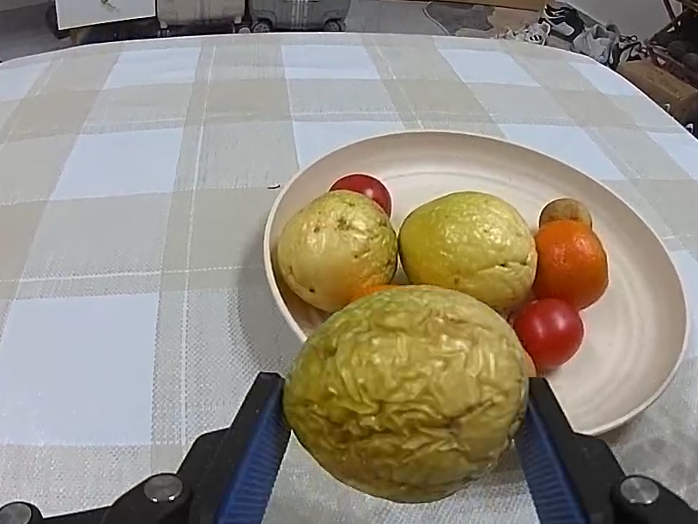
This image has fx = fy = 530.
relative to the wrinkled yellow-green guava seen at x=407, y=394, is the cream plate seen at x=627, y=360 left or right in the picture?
right
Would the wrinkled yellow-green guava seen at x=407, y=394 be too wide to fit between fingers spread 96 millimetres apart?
no
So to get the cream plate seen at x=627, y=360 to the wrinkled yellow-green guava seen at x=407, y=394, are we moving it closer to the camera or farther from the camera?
closer
